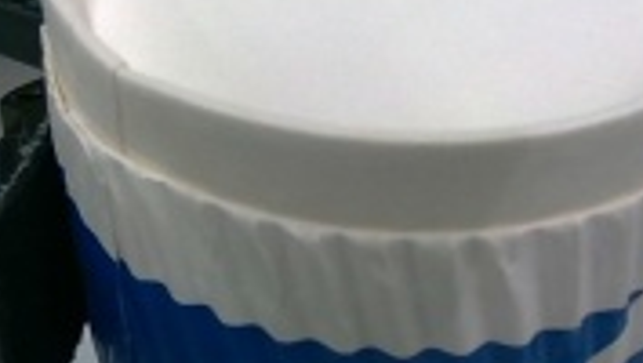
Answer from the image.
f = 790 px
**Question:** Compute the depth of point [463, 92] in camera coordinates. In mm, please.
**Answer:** 67 mm

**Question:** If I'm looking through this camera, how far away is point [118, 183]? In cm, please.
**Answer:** 6.3 cm

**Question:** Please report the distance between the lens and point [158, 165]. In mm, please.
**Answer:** 61 mm

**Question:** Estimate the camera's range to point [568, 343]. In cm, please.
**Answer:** 6.6 cm

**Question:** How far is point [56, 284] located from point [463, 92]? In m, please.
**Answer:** 0.050 m

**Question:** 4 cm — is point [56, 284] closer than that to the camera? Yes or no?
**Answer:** No

